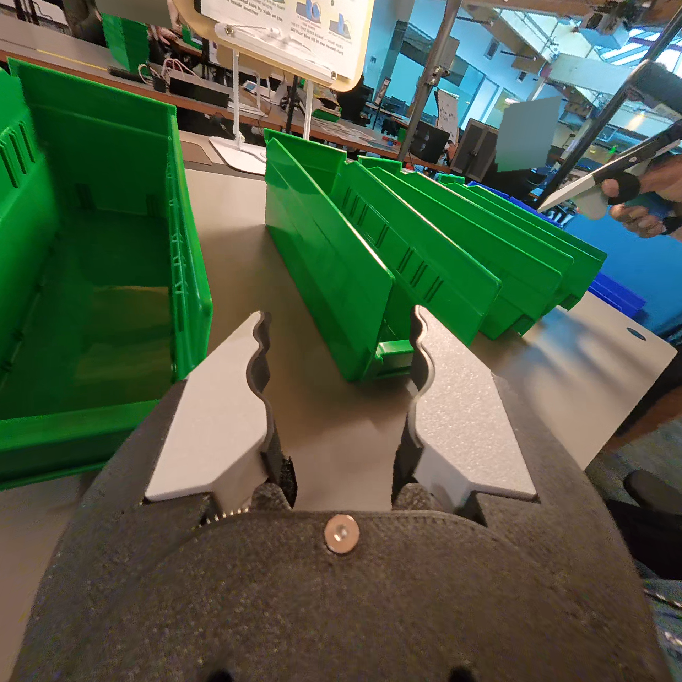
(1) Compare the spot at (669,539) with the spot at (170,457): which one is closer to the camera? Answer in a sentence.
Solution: Of the spot at (669,539) and the spot at (170,457), the shallower in depth is the spot at (170,457).
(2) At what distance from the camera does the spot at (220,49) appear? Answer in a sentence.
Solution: The image puts the spot at (220,49) at a depth of 1320 millimetres.
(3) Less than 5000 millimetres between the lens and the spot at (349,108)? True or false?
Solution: true
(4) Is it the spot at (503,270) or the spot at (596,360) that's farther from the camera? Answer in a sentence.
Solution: Between the spot at (503,270) and the spot at (596,360), the one lying at greater depth is the spot at (596,360).
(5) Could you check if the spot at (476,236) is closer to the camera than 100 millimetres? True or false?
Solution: false
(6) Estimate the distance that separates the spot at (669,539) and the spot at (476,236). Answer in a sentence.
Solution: Going straight from the spot at (669,539) to the spot at (476,236) covers 392 millimetres.
